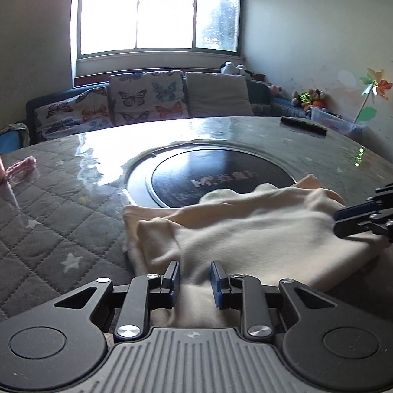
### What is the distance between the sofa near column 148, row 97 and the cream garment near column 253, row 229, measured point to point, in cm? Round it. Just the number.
171

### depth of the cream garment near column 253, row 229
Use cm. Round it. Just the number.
22

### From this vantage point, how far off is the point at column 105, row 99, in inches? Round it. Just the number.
61

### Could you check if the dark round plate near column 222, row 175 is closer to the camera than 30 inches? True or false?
true

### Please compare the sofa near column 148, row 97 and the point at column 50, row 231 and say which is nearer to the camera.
point at column 50, row 231

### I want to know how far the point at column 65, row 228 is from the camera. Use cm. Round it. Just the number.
23

